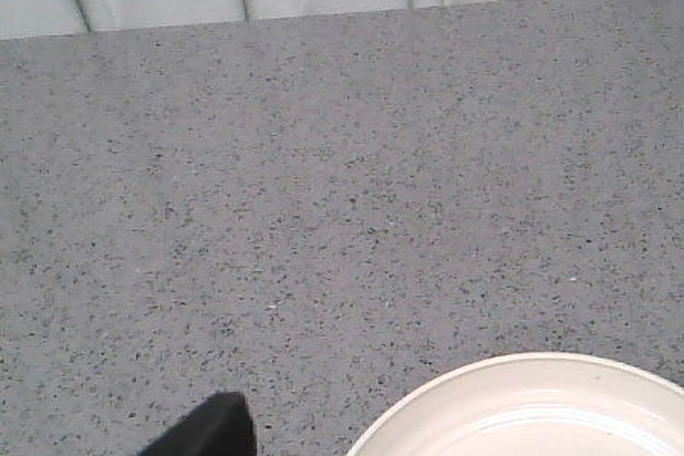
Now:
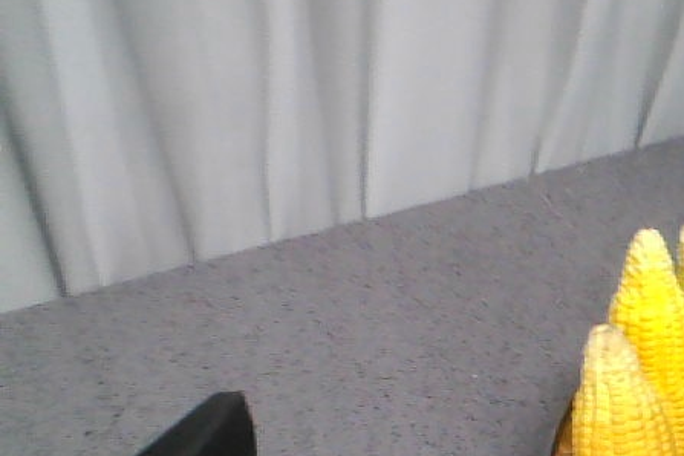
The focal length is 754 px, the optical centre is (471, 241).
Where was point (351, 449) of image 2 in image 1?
[682, 163]
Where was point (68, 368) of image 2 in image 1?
[416, 57]
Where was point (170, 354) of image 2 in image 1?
[507, 62]
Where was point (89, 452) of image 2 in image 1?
[435, 120]
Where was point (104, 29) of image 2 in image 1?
out of view
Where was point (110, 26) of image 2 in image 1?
out of view
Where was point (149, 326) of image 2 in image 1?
[487, 39]
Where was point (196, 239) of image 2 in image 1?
out of view
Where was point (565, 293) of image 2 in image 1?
out of view
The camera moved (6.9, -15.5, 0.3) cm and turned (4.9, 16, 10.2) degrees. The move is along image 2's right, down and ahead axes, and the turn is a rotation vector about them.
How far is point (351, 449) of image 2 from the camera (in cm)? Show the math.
Same point in image 1: (682, 163)
Lens distortion: small
Corrected for the turn = (682, 163) rotated by (-4.9, -16, -10.2) degrees = (456, 213)
Disparity in y = 213 - 449 = -236 px
Pixels from centre = 213 - 241 = -28 px
Depth = (focal length * move down - pixels from centre * move ahead) / disparity = (754 * (-15.5) - (-28) * 0.3) / (-236) = (-11687 - (-8.4)) / (-236) = -11678.6 / (-236) = 49.5 cm
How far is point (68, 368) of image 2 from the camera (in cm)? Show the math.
Same point in image 1: (416, 57)
Lens distortion: small
Corrected for the turn = (416, 57) rotated by (-4.9, -16, -10.2) degrees = (169, 147)
Disparity in y = 147 - 368 = -221 px
Pixels from centre = 147 - 241 = -94 px
Depth = (focal length * move down - pixels from centre * move ahead) / disparity = (754 * (-15.5) - (-94) * 0.3) / (-221) = (-11687 - (-28.2)) / (-221) = -11658.8 / (-221) = 52.8 cm
